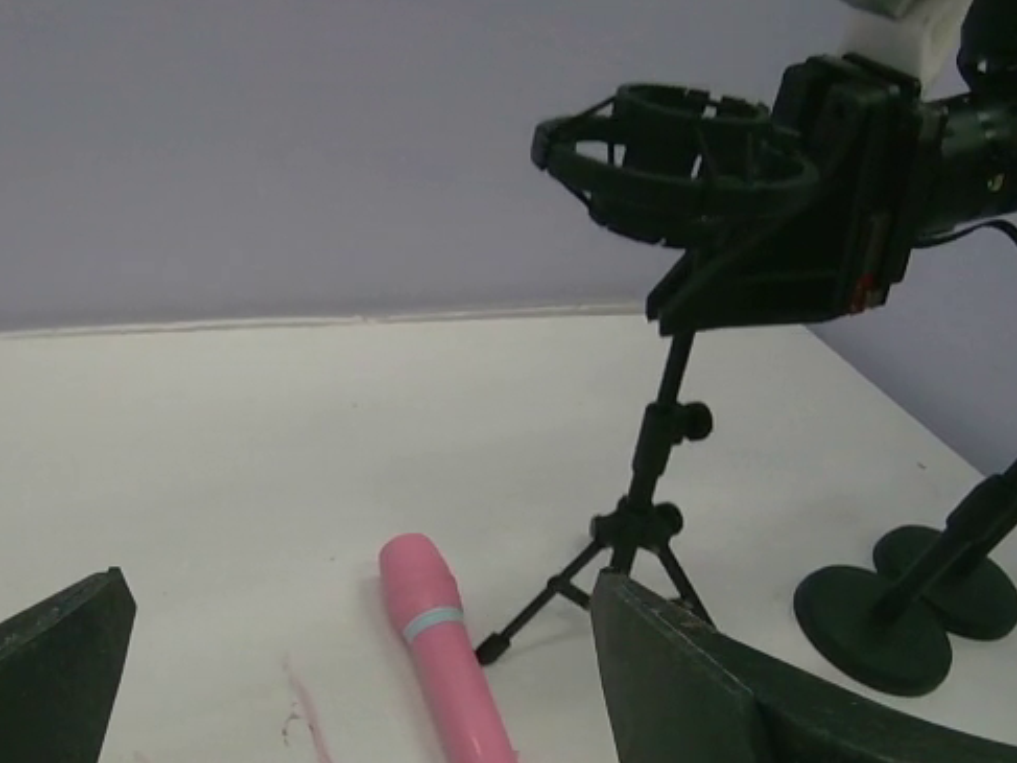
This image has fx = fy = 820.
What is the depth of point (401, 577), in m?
0.496
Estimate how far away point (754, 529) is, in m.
0.655
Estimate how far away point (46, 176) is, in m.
0.596
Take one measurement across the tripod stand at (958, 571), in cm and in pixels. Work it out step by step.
Physical size ≈ 10.0 cm
Opposite edges: (931, 528), (999, 636)
Size in the image = √((999 - 931)² + (636 - 528)²) = 128 px
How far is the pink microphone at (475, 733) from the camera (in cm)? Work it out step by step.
Physical size ≈ 3.4 cm
Opposite edges: (443, 745), (502, 724)
Size in the image = √((502 - 443)² + (745 - 724)²) = 63 px
Depth = focal length × physical size / size in the image = 820 × 3.4 / 63 = 44.3 cm
